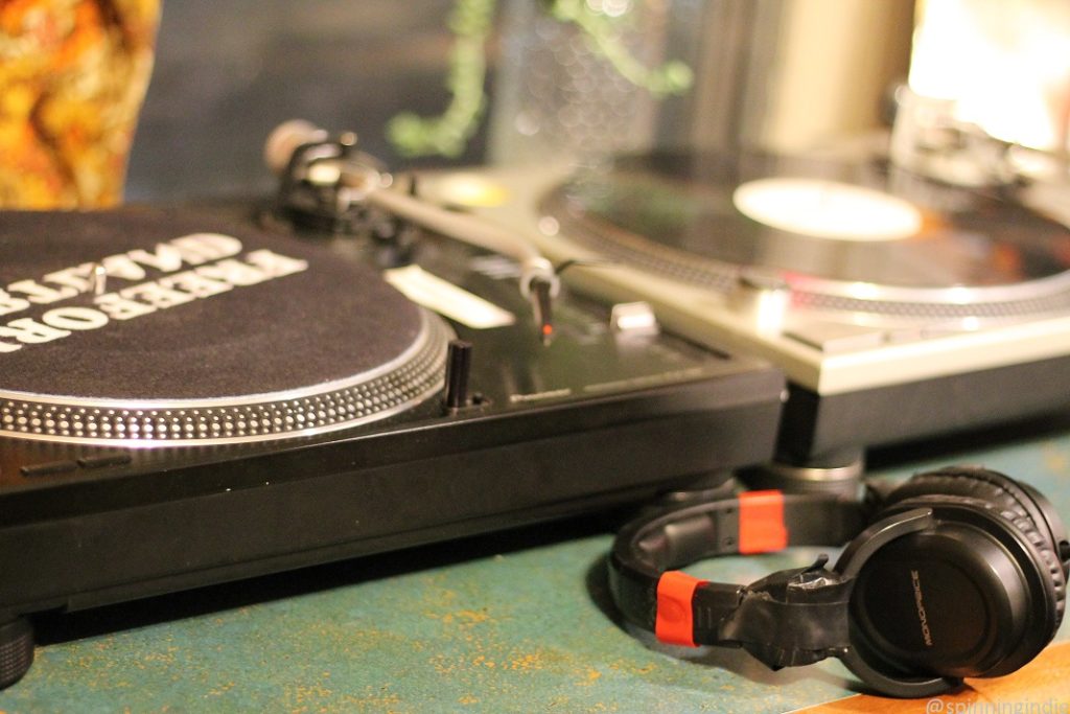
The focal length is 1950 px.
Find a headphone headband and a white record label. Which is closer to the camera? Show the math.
Headphone headband: pixel (737, 608), depth: about 76.7 cm
White record label: pixel (827, 210), depth: about 111.5 cm
Compare the depths: 76.7 < 111.5
Answer: headphone headband
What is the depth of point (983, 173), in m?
1.178
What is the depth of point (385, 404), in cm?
78.7
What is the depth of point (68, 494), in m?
0.713
